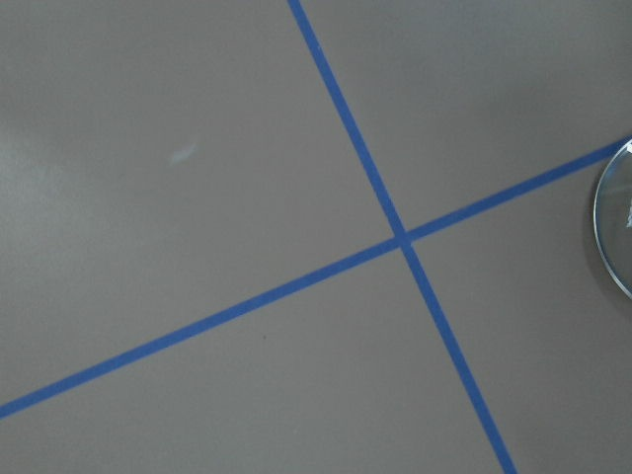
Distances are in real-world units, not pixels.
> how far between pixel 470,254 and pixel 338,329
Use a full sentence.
Between pixel 470,254 and pixel 338,329, the distance is 13.1 cm.
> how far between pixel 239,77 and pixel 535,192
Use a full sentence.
Between pixel 239,77 and pixel 535,192, the distance is 28.0 cm.
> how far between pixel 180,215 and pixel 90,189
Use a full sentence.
Between pixel 180,215 and pixel 90,189, the distance is 8.3 cm.
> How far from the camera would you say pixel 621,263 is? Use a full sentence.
The scene depth at pixel 621,263 is 39.4 cm.
